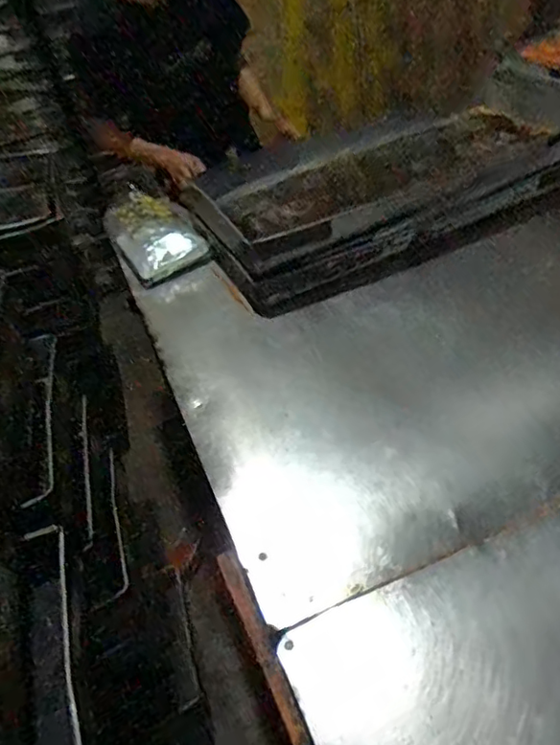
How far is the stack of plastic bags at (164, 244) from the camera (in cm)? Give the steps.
Edges: (128, 193), (185, 271)
Physical span ≈ 21.5 cm
Span in pixels = √((185 − 128)² + (271 − 193)²) = 97 px
Focal length ≈ 590 px
Distance = focal length × physical span ÷ span in pixels = 590 × 21.5 ÷ 97 = 130.8 cm
